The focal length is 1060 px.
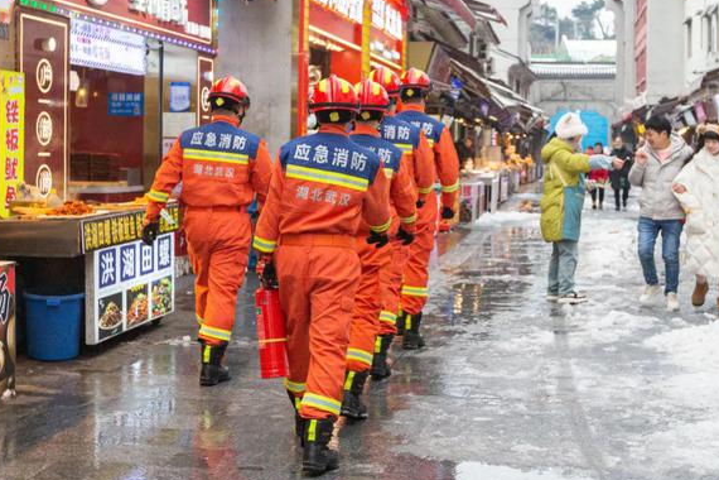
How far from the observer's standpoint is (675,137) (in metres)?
11.3

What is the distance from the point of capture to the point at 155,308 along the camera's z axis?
944 centimetres

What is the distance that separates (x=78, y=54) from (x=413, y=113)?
3.91m

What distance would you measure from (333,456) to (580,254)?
465 inches

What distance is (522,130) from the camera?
156 feet

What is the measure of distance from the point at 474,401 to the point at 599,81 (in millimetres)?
68240

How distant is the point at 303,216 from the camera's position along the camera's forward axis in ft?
18.0

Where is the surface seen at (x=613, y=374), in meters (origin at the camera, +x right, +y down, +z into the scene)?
(1.88, 0.99, 7.85)

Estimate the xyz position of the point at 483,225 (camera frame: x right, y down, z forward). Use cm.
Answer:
(272, -32, 2321)

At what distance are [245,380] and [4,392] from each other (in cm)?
164

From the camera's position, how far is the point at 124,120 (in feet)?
42.7

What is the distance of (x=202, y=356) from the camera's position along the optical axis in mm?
7516

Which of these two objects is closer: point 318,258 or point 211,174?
point 318,258

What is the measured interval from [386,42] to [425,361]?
14529 mm

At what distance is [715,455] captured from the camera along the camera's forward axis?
18.8ft

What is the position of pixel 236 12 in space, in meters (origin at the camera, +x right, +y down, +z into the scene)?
(-1.79, -3.31, 15.37)

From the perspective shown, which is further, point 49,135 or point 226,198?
point 49,135

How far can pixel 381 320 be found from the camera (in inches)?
297

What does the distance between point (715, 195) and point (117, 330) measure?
589 centimetres

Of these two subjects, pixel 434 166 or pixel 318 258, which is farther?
pixel 434 166

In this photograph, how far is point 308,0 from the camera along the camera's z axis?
1555cm

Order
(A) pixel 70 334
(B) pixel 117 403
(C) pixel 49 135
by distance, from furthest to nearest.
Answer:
(C) pixel 49 135
(A) pixel 70 334
(B) pixel 117 403

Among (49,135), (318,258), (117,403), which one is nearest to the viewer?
(318,258)
